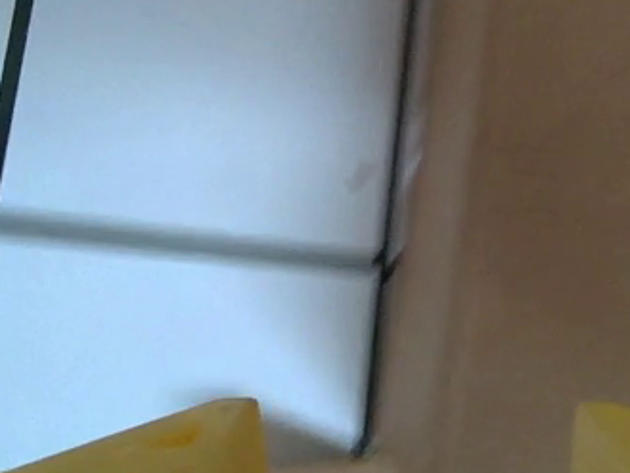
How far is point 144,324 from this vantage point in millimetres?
197

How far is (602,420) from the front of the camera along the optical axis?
83mm

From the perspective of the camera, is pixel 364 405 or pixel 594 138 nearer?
pixel 594 138

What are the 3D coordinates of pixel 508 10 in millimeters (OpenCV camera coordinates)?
(44, -52, 167)

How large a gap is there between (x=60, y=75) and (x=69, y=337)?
0.209ft

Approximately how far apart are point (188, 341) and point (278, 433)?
0.034 metres

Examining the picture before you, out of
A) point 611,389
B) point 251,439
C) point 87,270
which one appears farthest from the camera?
point 87,270

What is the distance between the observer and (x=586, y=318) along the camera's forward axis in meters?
0.157

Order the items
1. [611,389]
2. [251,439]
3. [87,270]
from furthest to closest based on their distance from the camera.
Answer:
[87,270] → [611,389] → [251,439]

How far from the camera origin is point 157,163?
197 millimetres

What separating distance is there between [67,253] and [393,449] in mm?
95

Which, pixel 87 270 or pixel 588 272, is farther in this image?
pixel 87 270

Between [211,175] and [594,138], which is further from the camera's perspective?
[211,175]

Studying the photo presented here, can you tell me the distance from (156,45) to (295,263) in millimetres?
67

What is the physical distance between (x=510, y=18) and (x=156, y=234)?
0.102 metres

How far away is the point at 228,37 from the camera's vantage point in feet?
0.661

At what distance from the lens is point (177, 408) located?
7.85 inches

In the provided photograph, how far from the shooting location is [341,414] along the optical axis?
0.691ft

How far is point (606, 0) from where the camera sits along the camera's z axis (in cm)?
15.4

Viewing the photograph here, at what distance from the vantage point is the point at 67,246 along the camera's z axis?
0.630ft

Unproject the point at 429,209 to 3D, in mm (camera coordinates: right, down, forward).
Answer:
(31, -7, 200)

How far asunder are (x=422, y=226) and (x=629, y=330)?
0.215ft

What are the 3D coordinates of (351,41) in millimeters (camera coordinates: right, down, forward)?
(10, -55, 211)
